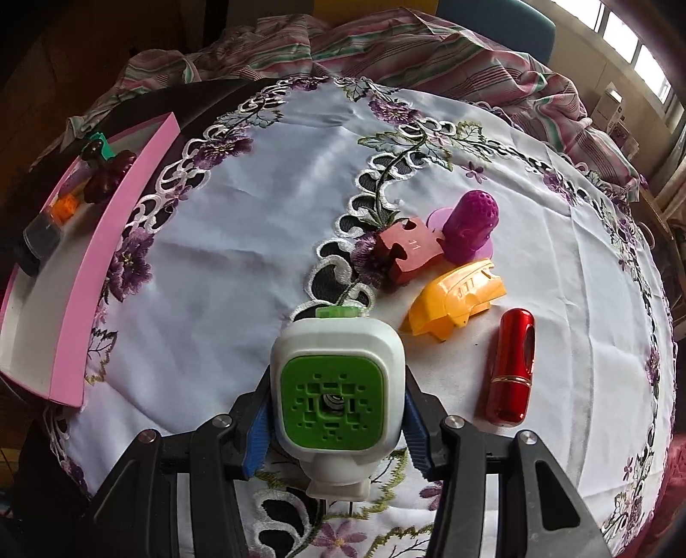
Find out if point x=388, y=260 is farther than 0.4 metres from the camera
No.
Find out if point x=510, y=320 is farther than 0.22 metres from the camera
No.
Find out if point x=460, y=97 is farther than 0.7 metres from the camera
No.
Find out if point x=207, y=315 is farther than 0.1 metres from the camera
Yes.
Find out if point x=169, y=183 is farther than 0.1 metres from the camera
Yes.
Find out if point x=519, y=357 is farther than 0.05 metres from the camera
Yes.
